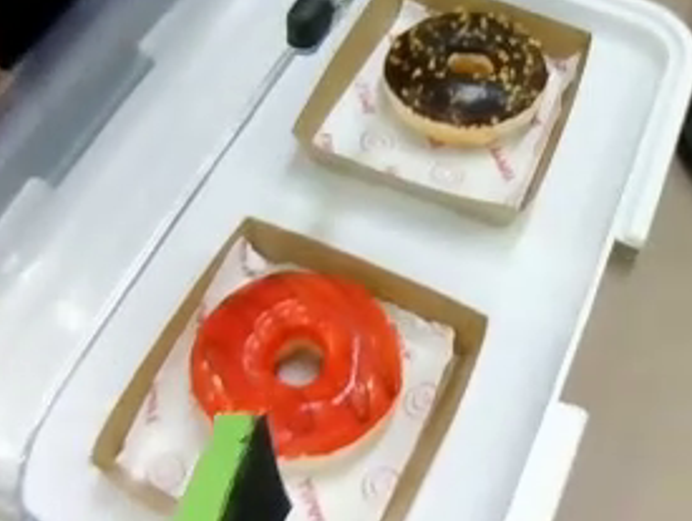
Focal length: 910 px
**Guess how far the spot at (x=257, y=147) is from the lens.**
Roughly 50.9 centimetres

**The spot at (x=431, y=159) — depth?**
Roughly 50.0 centimetres

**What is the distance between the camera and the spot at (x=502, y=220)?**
Roughly 47.3 centimetres

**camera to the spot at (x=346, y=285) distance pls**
Roughly 42.8 centimetres

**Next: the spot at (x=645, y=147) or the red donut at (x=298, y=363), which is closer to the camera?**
The red donut at (x=298, y=363)

